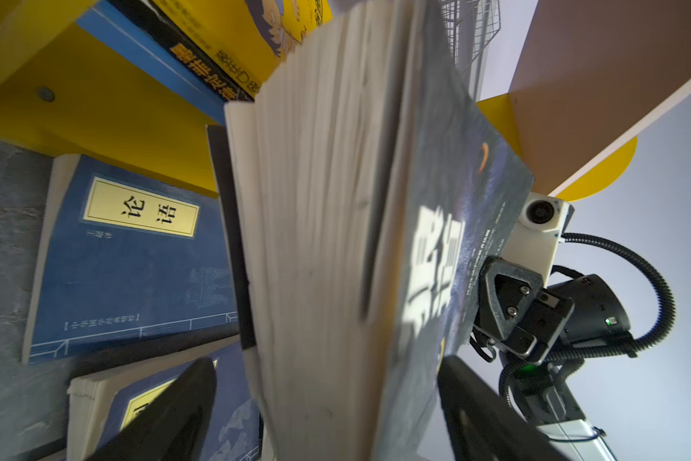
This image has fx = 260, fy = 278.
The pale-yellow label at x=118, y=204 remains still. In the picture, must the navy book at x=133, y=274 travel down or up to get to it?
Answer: Up
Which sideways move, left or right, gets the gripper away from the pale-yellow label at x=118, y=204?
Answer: Right
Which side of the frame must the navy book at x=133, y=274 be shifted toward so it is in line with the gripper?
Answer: Right
